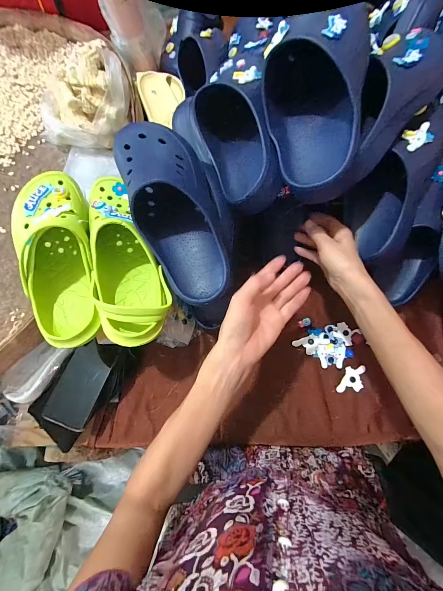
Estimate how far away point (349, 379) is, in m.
0.479
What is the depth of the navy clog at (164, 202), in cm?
37.2
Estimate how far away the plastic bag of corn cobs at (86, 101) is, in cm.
59.6
